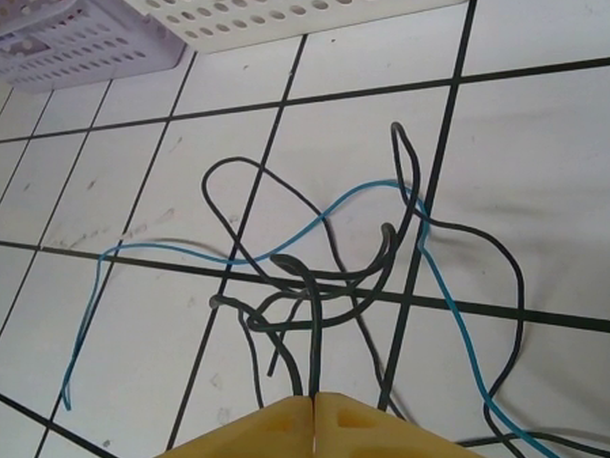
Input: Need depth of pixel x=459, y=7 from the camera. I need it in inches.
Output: approx. 9.9 in
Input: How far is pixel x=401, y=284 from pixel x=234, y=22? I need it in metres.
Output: approx. 0.191 m
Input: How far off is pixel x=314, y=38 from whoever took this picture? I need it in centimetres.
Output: approx. 30.3 cm
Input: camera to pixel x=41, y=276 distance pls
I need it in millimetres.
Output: approx. 371 mm
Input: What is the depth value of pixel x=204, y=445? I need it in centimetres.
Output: approx. 7.3 cm
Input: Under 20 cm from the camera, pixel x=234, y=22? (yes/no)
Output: no
